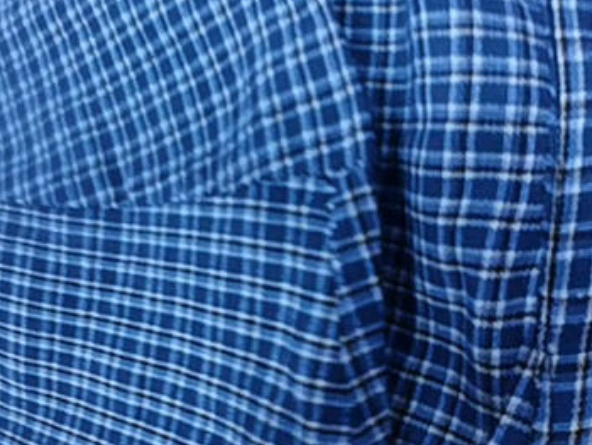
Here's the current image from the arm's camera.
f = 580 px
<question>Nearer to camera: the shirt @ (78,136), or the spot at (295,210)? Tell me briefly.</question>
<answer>The spot at (295,210) is nearer.</answer>
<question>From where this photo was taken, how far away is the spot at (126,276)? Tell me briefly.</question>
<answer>Roughly 12.5 centimeters from the viewpoint.</answer>
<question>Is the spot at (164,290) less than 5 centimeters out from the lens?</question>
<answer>no</answer>
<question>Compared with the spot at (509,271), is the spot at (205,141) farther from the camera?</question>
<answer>yes</answer>
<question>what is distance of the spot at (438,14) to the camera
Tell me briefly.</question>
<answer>Around 8.8 centimeters.</answer>
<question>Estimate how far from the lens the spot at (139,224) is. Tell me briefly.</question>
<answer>Approximately 12.6 centimeters.</answer>
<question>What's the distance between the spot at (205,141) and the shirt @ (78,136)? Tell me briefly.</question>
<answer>Straight line: 3.5 centimeters.</answer>
